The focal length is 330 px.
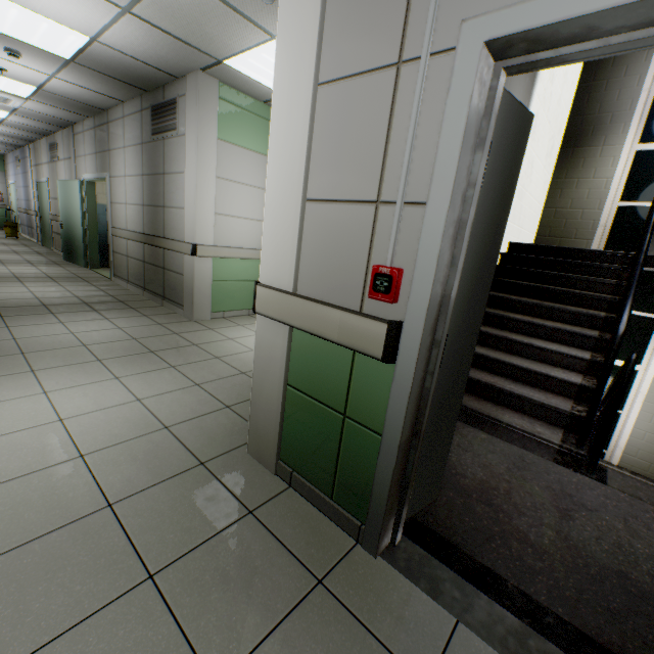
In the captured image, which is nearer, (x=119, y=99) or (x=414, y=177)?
(x=414, y=177)

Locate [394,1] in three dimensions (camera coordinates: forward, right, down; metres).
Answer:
(1.23, 0.25, -1.22)

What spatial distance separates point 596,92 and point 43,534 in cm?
849

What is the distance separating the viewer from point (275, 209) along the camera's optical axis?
1.74 m

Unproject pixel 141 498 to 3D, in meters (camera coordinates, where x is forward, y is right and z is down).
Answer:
(1.73, -0.98, 0.91)

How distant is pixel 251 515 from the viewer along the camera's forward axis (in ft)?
5.62

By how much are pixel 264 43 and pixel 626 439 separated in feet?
26.1

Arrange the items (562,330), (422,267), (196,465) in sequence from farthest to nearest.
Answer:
(562,330), (196,465), (422,267)

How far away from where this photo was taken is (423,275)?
1.25m

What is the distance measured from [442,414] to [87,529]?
181cm

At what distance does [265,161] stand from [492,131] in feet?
15.5

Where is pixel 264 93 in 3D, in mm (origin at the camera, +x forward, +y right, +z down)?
(4574, -879, -3266)

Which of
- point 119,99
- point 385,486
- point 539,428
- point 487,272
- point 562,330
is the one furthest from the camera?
point 119,99

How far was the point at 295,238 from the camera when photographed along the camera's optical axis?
1667 millimetres

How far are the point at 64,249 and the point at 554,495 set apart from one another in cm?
1118

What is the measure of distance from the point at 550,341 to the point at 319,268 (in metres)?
3.02

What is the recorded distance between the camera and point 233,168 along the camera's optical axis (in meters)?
4.84

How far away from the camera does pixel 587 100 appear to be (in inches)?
217

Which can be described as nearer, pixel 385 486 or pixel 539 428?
pixel 385 486

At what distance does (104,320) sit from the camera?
4.48 meters

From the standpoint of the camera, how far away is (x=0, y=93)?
5938mm

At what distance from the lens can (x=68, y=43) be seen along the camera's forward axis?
3881 mm

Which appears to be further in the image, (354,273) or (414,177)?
(354,273)
